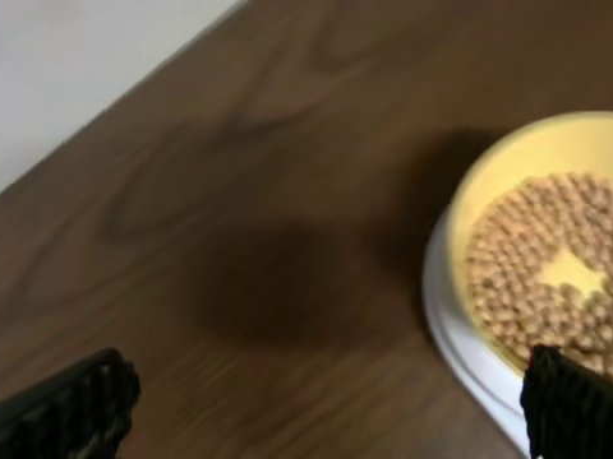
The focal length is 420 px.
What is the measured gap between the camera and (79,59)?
0.318 m

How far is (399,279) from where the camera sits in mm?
252

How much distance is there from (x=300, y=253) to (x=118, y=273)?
132 millimetres

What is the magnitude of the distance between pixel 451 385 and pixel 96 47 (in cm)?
34.0

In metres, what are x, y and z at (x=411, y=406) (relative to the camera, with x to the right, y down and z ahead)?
(0.059, 0.098, 0.226)

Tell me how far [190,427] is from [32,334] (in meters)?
0.137

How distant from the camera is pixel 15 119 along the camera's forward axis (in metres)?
0.322

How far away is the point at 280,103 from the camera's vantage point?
32.1 cm

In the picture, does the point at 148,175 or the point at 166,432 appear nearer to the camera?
the point at 166,432

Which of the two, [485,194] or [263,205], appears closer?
[485,194]

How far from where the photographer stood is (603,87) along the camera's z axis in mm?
266

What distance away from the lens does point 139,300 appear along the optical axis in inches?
11.30

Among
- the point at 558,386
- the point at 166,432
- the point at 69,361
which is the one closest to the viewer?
the point at 558,386

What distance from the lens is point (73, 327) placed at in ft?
0.954

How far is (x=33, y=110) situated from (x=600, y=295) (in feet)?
1.276

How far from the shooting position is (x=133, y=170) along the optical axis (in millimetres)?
328

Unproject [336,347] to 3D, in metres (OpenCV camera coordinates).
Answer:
(0.018, 0.070, 0.247)
